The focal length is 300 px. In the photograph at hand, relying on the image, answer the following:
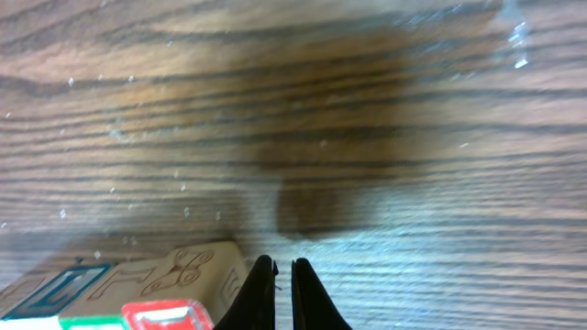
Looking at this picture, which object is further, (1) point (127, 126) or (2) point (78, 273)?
(2) point (78, 273)

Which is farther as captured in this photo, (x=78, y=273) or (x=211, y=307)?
(x=78, y=273)

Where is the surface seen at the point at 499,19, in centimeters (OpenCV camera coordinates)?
(5.3, -3.7, 7.5)

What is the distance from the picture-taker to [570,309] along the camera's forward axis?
98mm

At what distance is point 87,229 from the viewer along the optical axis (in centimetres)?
12.7

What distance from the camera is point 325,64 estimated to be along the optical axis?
0.285ft

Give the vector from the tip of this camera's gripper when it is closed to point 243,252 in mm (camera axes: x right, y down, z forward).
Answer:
(-18, 0, 20)

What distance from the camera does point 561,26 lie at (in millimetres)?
74

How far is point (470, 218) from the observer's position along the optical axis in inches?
3.70

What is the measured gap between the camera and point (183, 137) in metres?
0.103

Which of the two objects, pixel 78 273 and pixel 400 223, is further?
pixel 78 273

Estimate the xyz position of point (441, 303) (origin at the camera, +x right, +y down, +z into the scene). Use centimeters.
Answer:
(5.4, 5.1, 10.6)

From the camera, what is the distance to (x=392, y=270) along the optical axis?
0.346ft

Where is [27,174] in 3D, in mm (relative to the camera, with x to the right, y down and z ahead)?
(-110, 5, 123)

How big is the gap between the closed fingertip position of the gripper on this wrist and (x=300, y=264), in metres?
0.011

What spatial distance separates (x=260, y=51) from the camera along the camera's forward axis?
89 millimetres

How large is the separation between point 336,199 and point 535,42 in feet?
0.225

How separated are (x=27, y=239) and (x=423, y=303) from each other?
0.568ft

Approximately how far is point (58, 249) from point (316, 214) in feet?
0.396

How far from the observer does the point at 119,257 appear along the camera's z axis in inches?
5.05

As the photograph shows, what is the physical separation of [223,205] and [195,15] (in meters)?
0.064

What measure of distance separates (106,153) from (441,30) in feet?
0.390

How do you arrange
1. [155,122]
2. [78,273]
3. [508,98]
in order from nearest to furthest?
[508,98]
[155,122]
[78,273]

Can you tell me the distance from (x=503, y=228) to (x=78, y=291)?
155 millimetres

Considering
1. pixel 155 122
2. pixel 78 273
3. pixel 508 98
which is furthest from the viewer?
pixel 78 273

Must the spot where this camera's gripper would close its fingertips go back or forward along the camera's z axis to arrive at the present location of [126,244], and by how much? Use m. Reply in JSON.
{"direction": "forward", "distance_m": 0.030}

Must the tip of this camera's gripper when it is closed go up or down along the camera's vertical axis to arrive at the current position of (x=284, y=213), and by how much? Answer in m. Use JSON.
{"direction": "up", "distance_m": 0.017}
